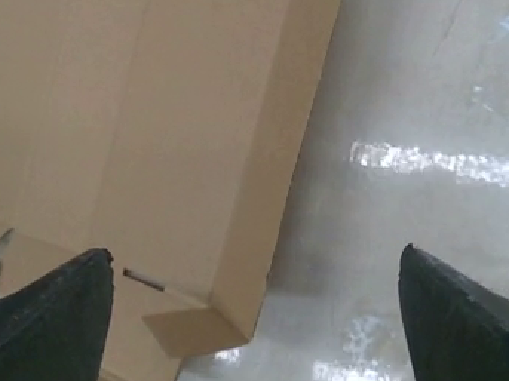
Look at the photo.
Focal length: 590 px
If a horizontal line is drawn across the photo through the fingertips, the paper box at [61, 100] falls above it.
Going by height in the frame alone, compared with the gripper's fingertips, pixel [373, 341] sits lower.
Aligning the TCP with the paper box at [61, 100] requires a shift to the left.
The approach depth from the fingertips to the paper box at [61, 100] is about 187 millimeters.
